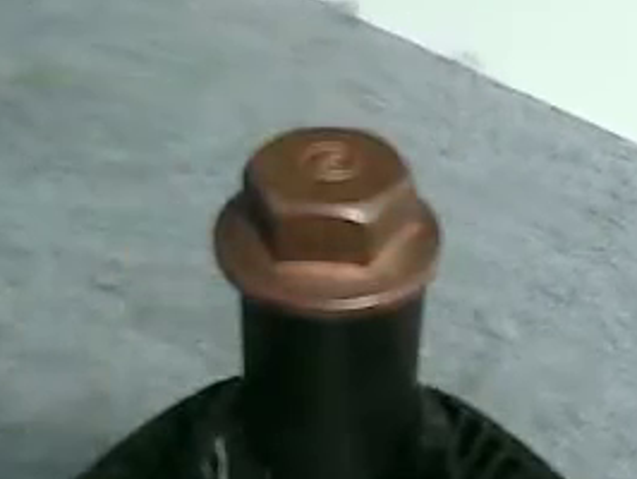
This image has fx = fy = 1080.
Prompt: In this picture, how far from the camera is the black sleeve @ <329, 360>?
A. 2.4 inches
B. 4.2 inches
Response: B. 4.2 inches

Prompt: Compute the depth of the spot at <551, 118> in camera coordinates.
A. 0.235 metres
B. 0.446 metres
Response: B. 0.446 metres

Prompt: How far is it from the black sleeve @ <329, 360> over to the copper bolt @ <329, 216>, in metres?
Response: 0.016 metres

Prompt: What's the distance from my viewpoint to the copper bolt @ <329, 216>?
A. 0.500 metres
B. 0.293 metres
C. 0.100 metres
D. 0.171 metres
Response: C. 0.100 metres

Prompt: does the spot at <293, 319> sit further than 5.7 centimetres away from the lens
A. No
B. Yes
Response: B. Yes

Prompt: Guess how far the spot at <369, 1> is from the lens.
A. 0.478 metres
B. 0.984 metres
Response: A. 0.478 metres

